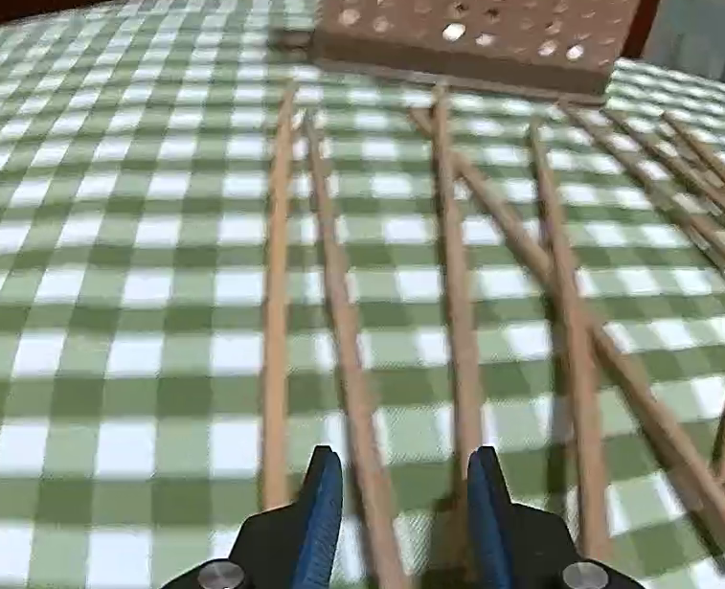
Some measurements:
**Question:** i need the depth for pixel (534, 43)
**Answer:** 29.6 centimetres

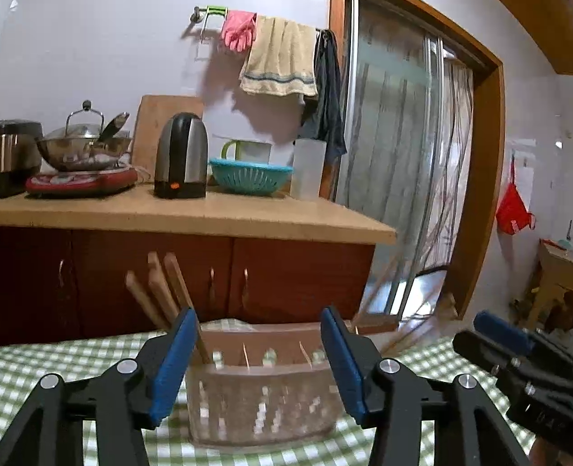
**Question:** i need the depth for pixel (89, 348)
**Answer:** 35.1 centimetres

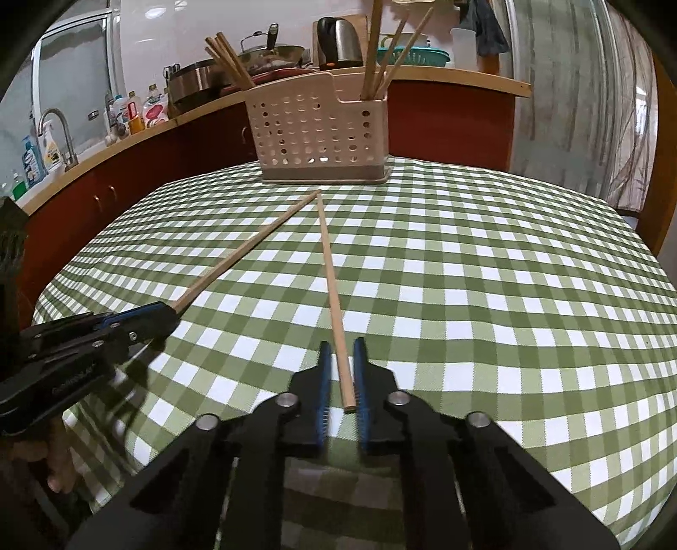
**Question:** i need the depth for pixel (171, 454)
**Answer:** 4.9 centimetres

